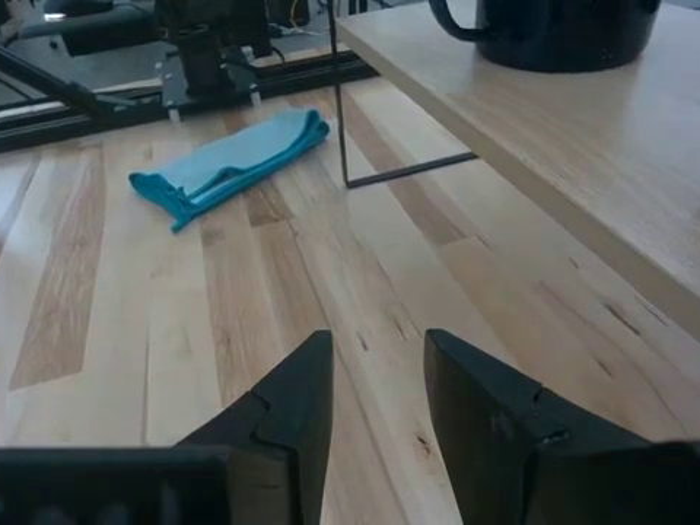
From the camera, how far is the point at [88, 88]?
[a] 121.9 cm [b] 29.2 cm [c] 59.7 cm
c
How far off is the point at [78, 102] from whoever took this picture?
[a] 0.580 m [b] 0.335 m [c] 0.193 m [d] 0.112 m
a
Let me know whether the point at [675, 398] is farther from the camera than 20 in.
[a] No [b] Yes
a
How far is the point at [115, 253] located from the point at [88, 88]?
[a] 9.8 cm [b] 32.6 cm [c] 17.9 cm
b
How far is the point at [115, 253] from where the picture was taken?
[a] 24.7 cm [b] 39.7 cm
b
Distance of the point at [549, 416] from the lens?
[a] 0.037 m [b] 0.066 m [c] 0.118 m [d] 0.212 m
b
